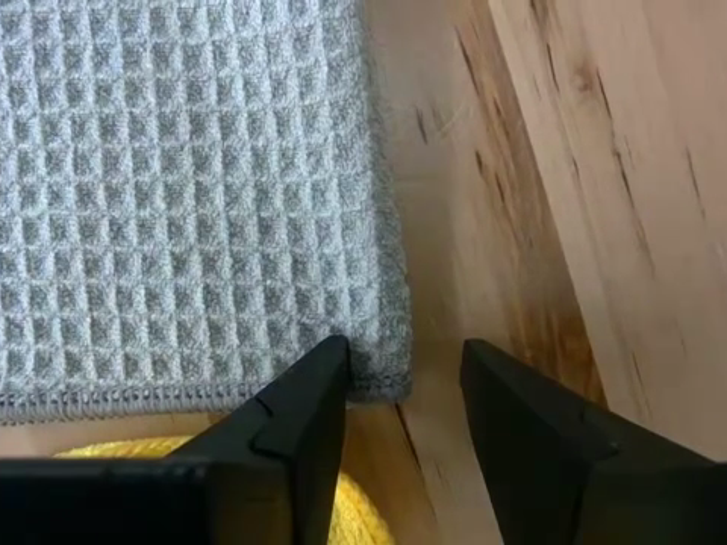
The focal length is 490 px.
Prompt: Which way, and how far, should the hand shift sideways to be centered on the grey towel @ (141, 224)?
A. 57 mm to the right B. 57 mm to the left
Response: B

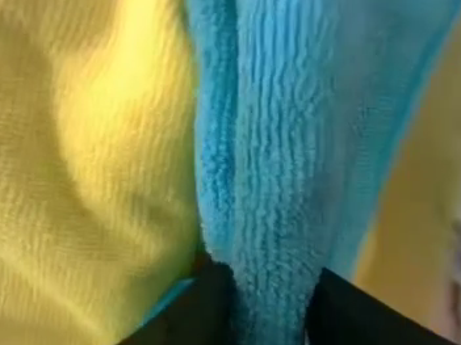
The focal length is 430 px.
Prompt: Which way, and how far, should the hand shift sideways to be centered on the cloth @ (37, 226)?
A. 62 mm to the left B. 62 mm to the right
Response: A

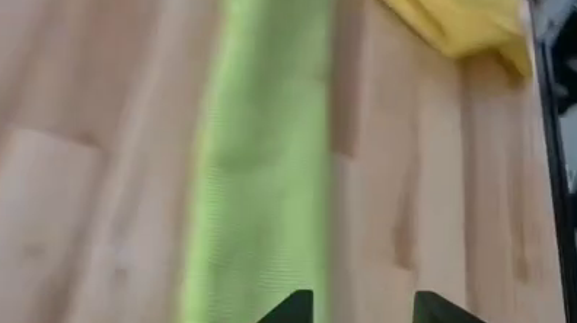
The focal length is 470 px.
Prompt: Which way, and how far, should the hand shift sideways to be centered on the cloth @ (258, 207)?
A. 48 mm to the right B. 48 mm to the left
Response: B

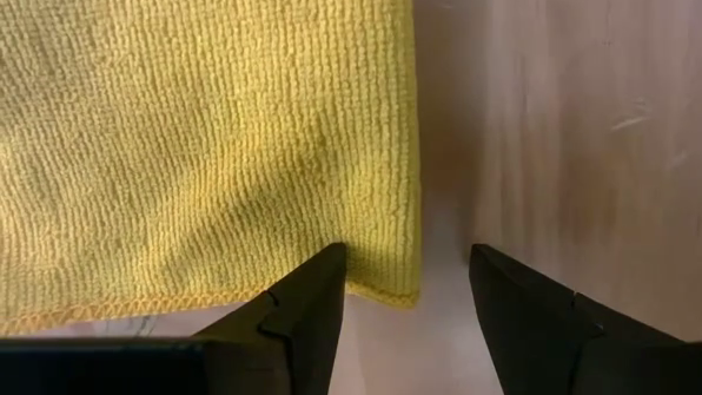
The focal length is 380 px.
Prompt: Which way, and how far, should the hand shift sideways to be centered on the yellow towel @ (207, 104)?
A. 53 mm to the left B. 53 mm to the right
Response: A

